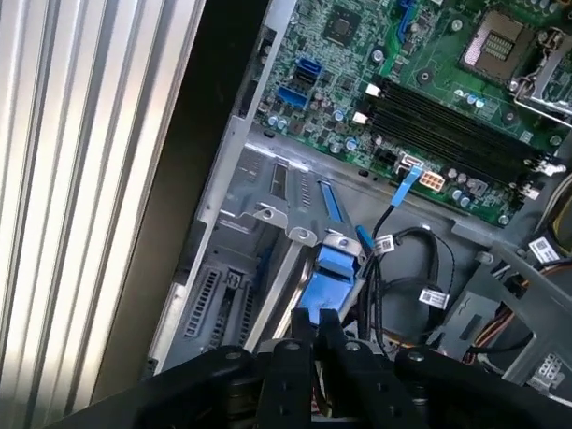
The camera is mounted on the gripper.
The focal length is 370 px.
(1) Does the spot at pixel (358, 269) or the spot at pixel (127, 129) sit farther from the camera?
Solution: the spot at pixel (127, 129)
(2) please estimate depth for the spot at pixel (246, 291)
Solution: 32.4 centimeters
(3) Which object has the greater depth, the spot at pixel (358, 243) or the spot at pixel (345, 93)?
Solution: the spot at pixel (345, 93)
